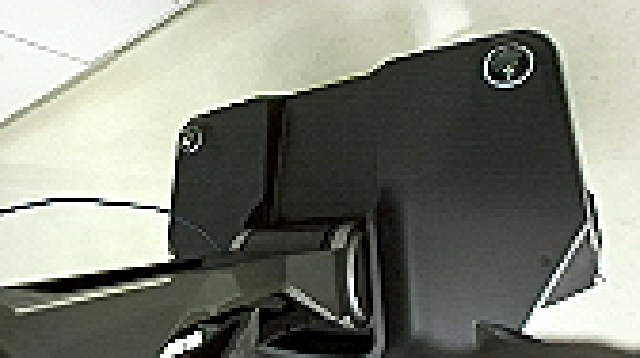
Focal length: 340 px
### does the camera sit more than 2 m from the spot at pixel (120,47)
A) No
B) Yes
A

### The spot at pixel (409,17) vs the spot at pixel (241,215), which is nearer the lens?
A) the spot at pixel (409,17)
B) the spot at pixel (241,215)
B

### How far is the spot at pixel (43,59) from where the picture was taken?
A) 1.130 m
B) 2.425 m
C) 5.206 m
D) 11.174 m
A

